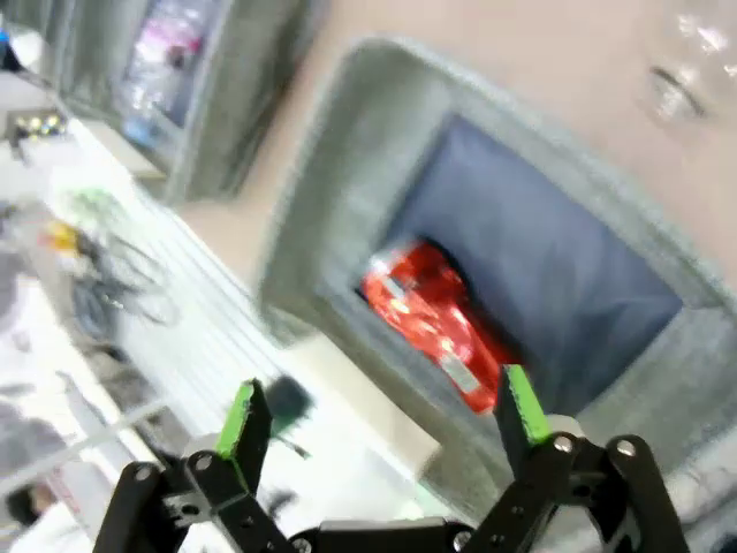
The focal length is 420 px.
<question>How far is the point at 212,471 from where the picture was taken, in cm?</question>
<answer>9cm</answer>
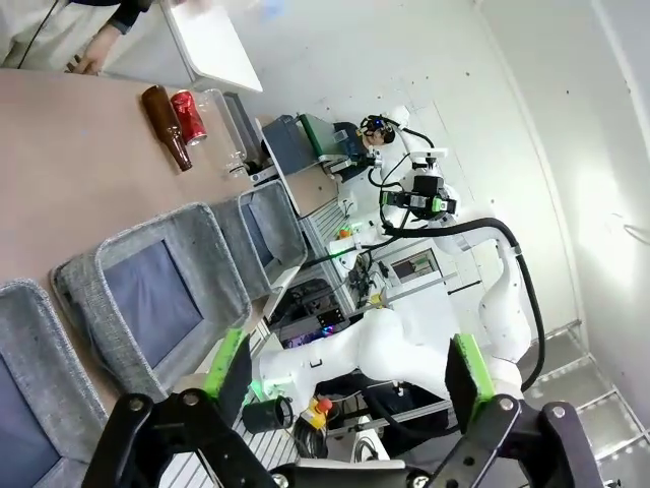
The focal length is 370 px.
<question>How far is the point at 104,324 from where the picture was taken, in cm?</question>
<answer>38cm</answer>
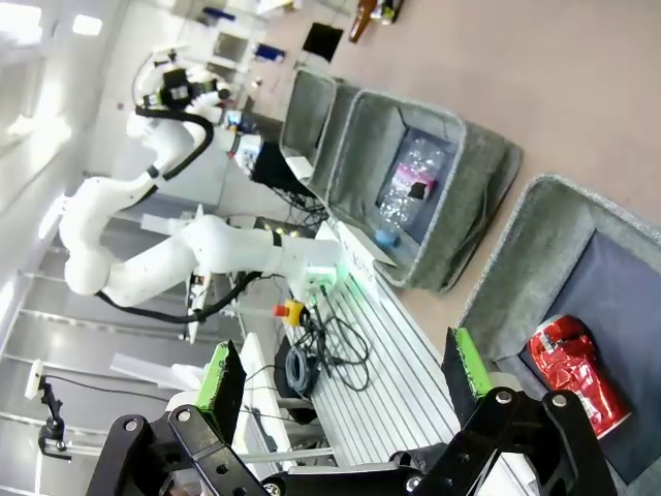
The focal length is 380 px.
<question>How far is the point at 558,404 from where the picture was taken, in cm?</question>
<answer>9cm</answer>
